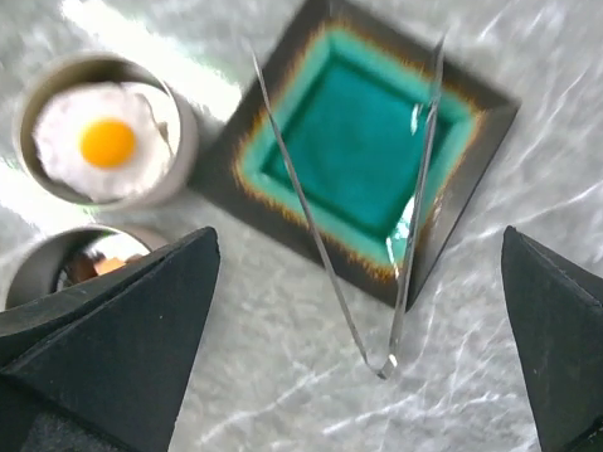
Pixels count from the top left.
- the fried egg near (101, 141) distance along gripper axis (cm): 17.5
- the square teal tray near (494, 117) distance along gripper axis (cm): 23.4
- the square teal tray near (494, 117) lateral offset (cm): 10.7 right
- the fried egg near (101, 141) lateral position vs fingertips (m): 0.201 left
